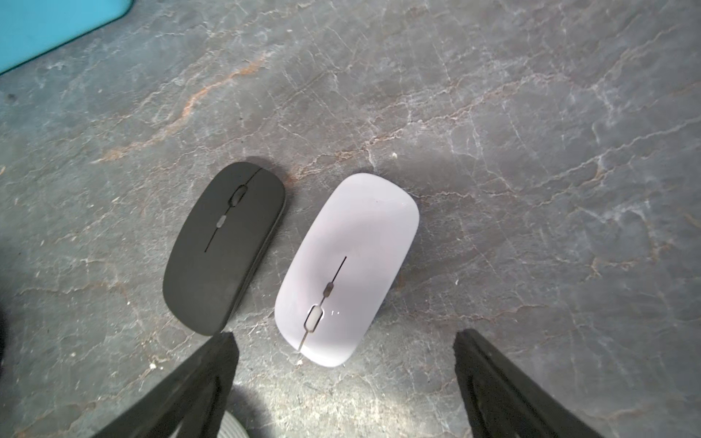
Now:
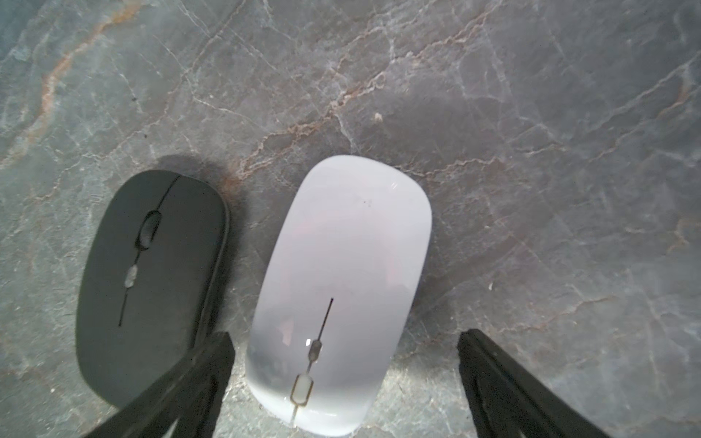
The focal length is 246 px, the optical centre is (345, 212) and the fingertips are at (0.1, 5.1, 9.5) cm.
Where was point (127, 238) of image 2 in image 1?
[223, 198]
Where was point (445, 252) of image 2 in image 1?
[427, 252]
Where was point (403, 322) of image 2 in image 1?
[389, 285]
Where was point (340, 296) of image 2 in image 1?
[351, 256]
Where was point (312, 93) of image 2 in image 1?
[354, 134]
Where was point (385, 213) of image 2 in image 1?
[388, 212]
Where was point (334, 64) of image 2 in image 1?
[372, 119]
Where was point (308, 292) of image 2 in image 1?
[330, 252]
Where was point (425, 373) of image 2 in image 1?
[401, 339]
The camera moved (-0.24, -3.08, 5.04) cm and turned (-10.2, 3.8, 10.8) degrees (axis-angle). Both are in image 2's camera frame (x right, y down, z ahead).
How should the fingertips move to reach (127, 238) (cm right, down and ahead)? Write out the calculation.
In image 1: (223, 198)
Lens distortion: small
With the camera's turn undone = (223, 198) rotated by (10.2, -3.8, -10.8) degrees = (195, 178)
Parallax in x = 195 - 127 = 68 px
Pixels from centre = 195 - 345 = -150 px
Depth = (focal length * move right - pixels from centre * move ahead) / parallax = (246 * (-0.24) - (-150) * 5.04) / 68 = (-59.04 - (-756)) / 68 = 696.96 / 68 = 10.2 cm
Right of the camera = (x - centre x) * depth / focal length = (127 - 345) * 10.2 / 246 = -9.0 cm
Down from the camera = (y - centre y) * depth / focal length = (238 - 212) * 10.2 / 246 = 1.1 cm
Offset = (right, down, depth) - fingertips = (-9.0, 1.1, 10.2) - (0.1, 5.1, 9.5) = (-9.1, -4.0, 0.7) cm
Would the fingertips close on that exact spot? no
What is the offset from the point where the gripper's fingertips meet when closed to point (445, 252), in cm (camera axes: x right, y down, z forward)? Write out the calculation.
In image 1: (427, 252)
Lens distortion: small
With the camera's turn undone = (427, 252) rotated by (10.2, -3.8, -10.8) degrees = (411, 194)
Parallax in y = 194 - 252 = -58 px
Pixels from centre = 194 - 212 = -18 px
Depth = (focal length * move down - pixels from centre * move ahead) / parallax = (246 * (-3.08) - (-18) * 5.04) / (-58) = (-757.68 - (-90.72)) / (-58) = -666.96 / (-58) = 11.5 cm
Right of the camera: about 4.7 cm
Down from the camera: about 1.7 cm
Offset = (right, down, depth) - fingertips = (4.7, 1.7, 11.5) - (0.1, 5.1, 9.5) = (4.6, -3.4, 2.0) cm
Would the fingertips close on that exact spot? no
